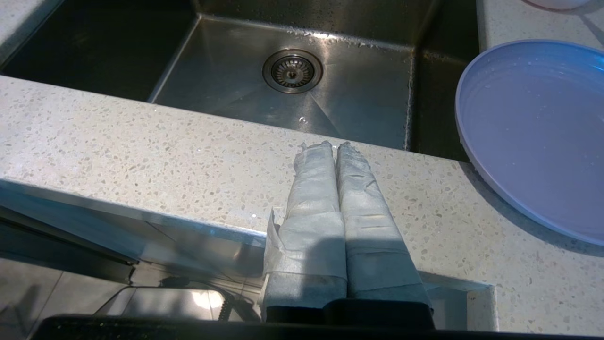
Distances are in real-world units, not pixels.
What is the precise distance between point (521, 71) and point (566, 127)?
0.202 feet

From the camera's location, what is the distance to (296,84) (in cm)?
57.8

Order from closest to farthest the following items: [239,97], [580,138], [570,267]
[570,267]
[580,138]
[239,97]

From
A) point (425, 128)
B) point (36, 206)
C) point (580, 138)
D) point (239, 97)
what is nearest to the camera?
point (580, 138)

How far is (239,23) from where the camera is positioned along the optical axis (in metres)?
0.651

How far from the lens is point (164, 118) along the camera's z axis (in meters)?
0.274

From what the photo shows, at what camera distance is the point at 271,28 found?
2.114 feet

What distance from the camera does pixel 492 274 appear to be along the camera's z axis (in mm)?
208

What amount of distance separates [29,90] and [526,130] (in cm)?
45.4

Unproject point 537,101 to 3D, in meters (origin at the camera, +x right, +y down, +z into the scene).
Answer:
(0.206, -0.061, 0.263)

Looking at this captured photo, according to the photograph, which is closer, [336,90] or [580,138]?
[580,138]

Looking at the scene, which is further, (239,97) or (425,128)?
(239,97)

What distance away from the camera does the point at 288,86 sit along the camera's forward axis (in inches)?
22.72

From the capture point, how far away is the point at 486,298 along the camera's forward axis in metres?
0.206

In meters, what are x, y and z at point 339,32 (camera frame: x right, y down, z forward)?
(0.077, -0.284, 0.621)

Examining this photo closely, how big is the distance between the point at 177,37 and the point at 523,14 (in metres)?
0.569

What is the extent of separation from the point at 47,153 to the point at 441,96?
1.475ft

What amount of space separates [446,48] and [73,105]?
0.468 m

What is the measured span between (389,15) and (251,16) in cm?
28.3

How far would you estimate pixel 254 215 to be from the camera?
23.0cm

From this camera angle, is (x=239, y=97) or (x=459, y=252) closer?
(x=459, y=252)

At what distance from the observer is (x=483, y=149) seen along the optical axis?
0.782 feet

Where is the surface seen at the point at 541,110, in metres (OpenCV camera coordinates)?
(0.207, -0.052, 0.260)
